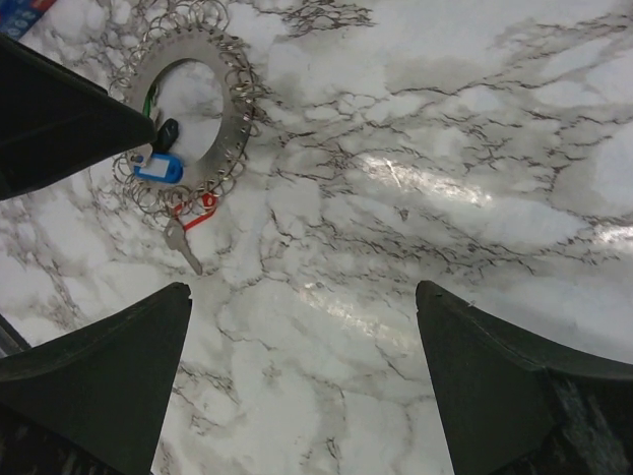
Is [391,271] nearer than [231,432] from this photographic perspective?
Yes

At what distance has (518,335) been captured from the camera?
0.297 feet

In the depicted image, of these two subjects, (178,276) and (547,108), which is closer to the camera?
(547,108)

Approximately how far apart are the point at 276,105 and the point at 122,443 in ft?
0.751

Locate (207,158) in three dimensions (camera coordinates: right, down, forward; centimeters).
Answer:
(-8.3, -6.0, 30.3)

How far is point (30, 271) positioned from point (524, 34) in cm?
50.4

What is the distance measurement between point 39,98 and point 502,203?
8.86 inches

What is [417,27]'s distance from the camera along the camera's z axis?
0.747 ft

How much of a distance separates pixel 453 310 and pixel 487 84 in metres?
0.151

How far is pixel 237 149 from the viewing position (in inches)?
11.41

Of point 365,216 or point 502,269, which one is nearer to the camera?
point 502,269

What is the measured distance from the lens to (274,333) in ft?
0.895

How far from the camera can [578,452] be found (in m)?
0.061

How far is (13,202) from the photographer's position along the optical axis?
1.508ft

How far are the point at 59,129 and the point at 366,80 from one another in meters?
0.168

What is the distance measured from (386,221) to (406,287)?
40 mm

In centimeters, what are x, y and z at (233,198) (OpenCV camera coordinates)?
(-6.1, -2.8, 29.3)

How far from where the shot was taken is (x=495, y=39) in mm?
207

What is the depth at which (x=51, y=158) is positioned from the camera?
0.186 meters

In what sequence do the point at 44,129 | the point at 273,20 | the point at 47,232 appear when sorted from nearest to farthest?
the point at 44,129 → the point at 273,20 → the point at 47,232

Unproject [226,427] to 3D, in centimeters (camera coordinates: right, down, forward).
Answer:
(-6.7, 14.0, 29.3)

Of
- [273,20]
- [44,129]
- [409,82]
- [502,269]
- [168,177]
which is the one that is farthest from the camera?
[168,177]

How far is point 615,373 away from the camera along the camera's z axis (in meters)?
0.063
